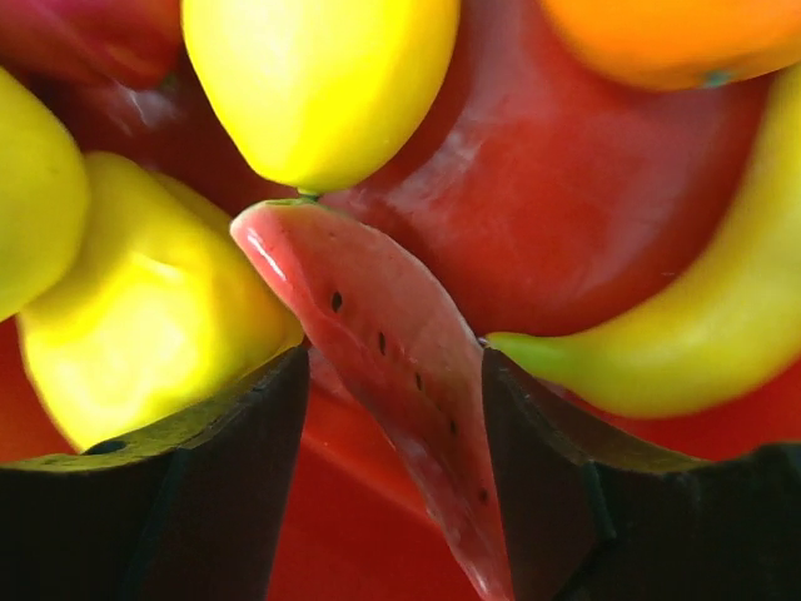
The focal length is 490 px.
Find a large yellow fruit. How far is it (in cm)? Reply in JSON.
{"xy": [318, 87], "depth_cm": 10.9}
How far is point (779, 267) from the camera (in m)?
0.124
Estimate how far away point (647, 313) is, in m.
0.147
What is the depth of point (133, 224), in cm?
12.7
